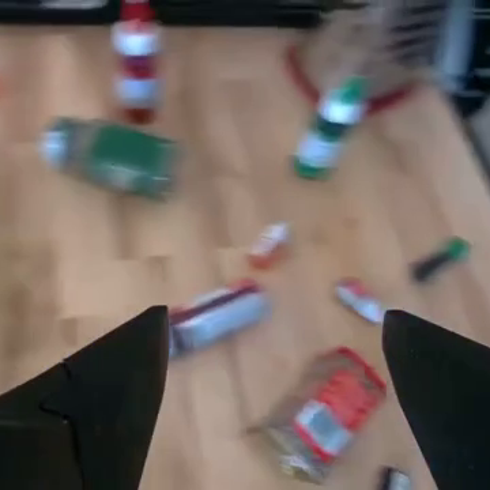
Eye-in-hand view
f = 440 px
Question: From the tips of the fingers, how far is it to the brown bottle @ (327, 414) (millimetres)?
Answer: 196mm

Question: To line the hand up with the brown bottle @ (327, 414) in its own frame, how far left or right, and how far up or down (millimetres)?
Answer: right: 46mm, down: 139mm

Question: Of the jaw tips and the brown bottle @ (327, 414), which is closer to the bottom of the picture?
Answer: the brown bottle @ (327, 414)

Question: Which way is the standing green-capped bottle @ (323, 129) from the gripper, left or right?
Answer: right

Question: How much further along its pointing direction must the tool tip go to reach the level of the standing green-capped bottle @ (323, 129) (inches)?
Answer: 11.8in

